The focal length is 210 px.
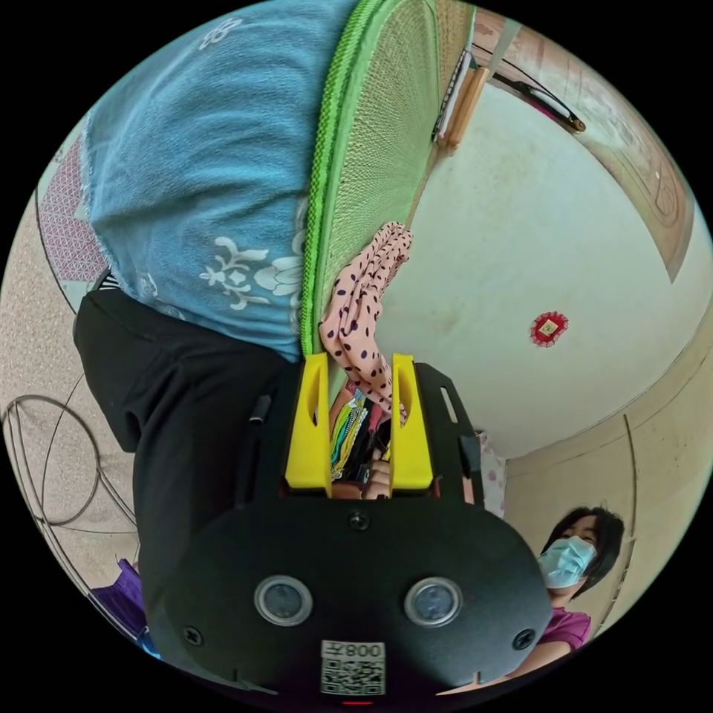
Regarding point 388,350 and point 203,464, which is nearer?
point 203,464

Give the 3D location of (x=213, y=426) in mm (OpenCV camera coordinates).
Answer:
(-102, 44, 123)

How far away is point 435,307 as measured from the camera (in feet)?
4.047

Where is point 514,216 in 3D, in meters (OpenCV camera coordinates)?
(0.723, -0.680, 0.656)

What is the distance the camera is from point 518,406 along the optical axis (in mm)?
1673

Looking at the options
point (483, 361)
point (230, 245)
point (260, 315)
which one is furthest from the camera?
point (483, 361)

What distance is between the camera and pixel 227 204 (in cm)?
7.5

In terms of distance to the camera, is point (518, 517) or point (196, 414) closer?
point (196, 414)

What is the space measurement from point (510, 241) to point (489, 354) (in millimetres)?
835

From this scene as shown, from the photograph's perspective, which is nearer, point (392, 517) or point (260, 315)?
point (392, 517)

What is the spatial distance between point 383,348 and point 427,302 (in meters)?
0.567

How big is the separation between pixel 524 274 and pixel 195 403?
133.8cm

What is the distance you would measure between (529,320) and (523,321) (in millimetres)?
47

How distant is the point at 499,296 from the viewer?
101.0cm

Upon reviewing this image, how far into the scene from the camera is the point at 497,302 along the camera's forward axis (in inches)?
41.10

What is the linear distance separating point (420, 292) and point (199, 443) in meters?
1.280

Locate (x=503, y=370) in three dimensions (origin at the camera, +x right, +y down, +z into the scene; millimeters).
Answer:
(1144, 50, 1420)

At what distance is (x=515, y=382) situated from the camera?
1.460 meters

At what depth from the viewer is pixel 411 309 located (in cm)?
131.0

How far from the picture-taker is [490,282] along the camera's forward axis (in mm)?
969

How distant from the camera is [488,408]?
185.0cm

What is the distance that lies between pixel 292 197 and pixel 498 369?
177.2 cm

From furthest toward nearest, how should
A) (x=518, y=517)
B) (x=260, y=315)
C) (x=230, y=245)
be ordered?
(x=518, y=517), (x=260, y=315), (x=230, y=245)
